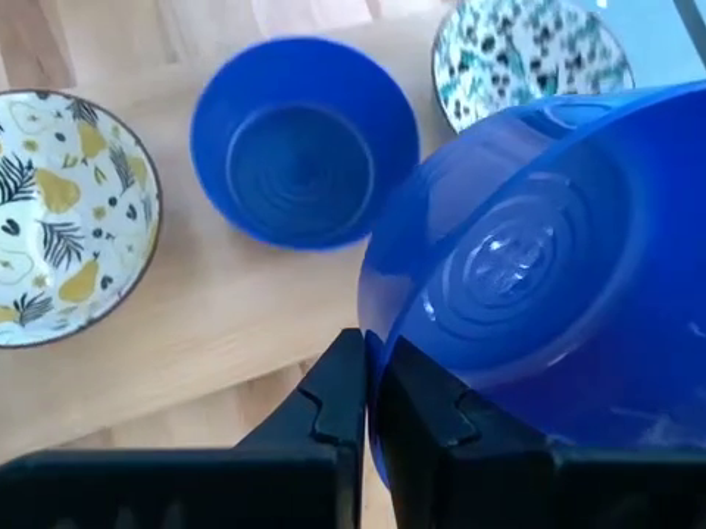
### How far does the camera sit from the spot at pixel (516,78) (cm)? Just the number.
30

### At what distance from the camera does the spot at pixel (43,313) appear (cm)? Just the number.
22

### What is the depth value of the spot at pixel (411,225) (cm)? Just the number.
9

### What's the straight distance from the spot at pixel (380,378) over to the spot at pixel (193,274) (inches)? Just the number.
8

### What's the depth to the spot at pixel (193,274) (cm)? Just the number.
26

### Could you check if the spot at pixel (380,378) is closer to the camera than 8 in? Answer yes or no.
yes

